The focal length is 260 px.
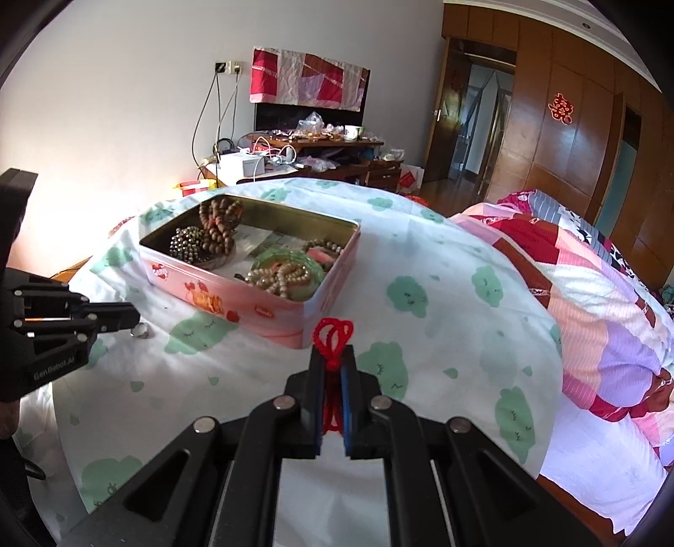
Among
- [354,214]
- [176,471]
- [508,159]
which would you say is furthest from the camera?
[508,159]

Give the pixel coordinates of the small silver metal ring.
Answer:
(140,330)

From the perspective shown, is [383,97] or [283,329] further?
[383,97]

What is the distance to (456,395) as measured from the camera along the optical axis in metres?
0.167

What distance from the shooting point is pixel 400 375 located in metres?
0.182

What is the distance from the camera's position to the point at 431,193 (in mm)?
2721

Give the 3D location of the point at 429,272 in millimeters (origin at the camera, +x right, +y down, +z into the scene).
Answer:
(120, -17, 294)

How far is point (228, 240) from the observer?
0.794 feet

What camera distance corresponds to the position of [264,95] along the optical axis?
43.47 inches

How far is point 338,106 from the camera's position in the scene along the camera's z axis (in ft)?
4.845

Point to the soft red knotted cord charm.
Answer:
(332, 332)

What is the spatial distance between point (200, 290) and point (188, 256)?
2.65 inches

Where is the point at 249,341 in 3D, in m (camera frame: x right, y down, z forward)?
(-0.063, 0.043, 0.194)

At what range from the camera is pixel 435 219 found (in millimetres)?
412

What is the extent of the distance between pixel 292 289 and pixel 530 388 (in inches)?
9.15

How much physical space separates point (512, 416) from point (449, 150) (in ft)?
12.831

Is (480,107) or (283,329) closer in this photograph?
(283,329)

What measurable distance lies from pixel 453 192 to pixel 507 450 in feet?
11.860

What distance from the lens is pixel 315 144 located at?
125.3 cm
